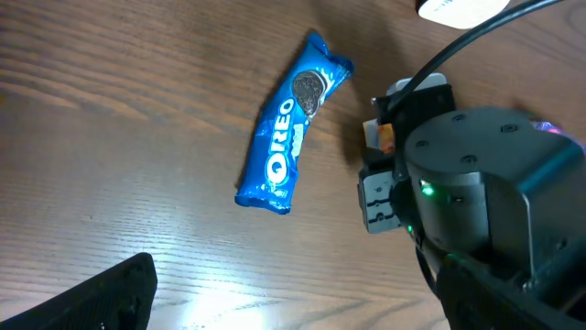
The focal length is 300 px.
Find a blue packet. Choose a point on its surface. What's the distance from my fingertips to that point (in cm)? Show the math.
Where the fingertips would meet: at (292, 271), depth: about 9.5 cm
Blue packet: at (320, 71), depth: about 30.2 cm
Forward = object depth - fingertip depth = 30.2 - 9.5 = 20.7 cm
Right of the fingertips: about 2.7 cm
Down from the fingertips: about -12.9 cm
Total distance = sqrt(forward^2 + right^2 + down^2) = sqrt(20.7^2 + 2.7^2 + (-12.9)^2) = 24.5 cm
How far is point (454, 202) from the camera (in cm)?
13.9
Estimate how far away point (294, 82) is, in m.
0.299
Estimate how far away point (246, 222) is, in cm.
32.7
